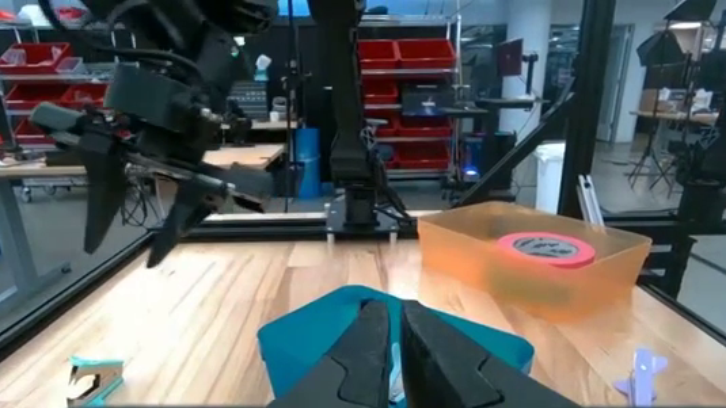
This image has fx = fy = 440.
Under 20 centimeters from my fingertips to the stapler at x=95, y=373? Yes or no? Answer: no
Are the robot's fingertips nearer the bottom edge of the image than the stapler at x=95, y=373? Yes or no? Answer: no
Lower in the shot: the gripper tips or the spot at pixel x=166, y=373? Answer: the spot at pixel x=166, y=373
